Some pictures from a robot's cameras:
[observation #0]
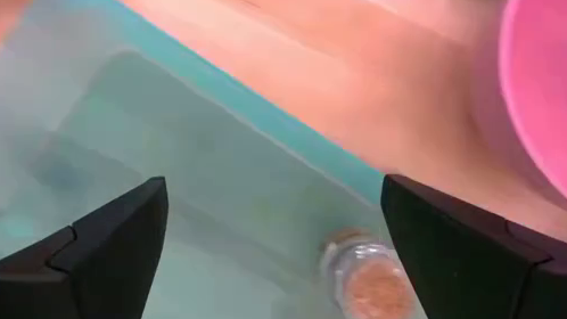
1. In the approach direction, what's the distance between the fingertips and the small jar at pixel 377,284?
26 millimeters
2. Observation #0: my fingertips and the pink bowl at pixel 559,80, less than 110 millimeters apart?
Nope
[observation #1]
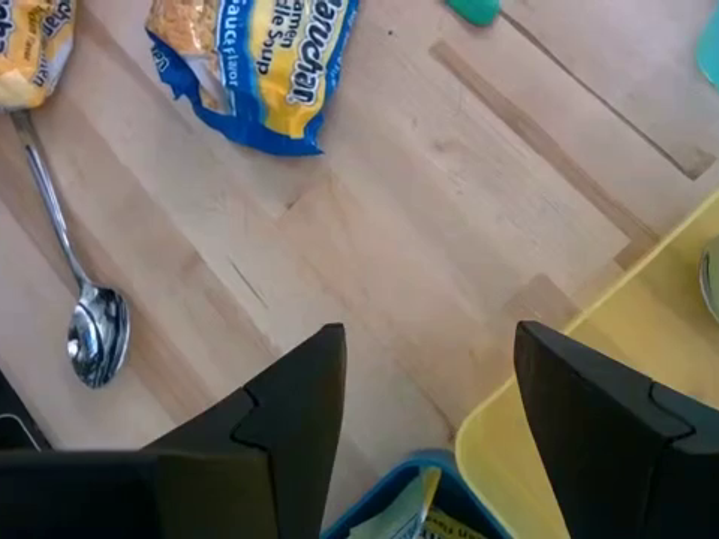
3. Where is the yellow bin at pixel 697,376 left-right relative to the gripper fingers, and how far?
137 millimeters to the right
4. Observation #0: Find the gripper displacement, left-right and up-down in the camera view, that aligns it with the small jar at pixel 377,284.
42 millimeters to the right; 57 millimeters down
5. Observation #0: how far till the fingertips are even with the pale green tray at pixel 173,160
108 millimeters
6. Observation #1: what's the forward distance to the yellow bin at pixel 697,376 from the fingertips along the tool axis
107 millimeters
